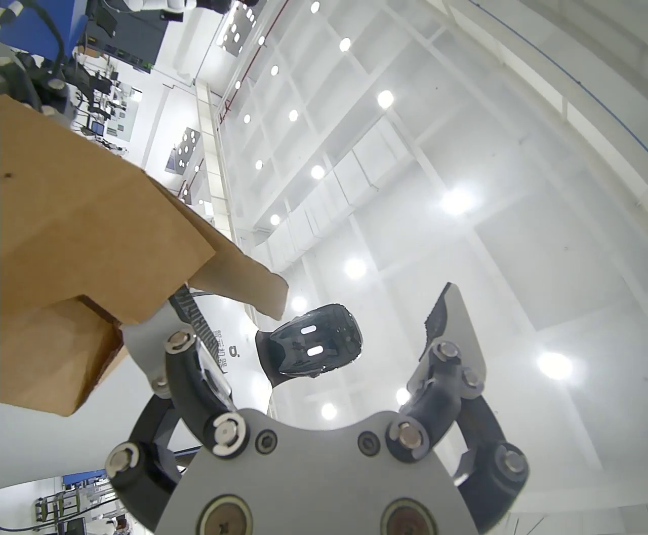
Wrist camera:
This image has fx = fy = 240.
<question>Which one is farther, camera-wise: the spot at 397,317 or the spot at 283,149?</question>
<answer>The spot at 283,149.</answer>
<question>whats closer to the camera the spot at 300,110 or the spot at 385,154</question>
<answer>The spot at 385,154.</answer>
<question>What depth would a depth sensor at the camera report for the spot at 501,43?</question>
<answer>3.02 m.</answer>
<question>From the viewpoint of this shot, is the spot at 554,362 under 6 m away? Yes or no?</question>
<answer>Yes.</answer>
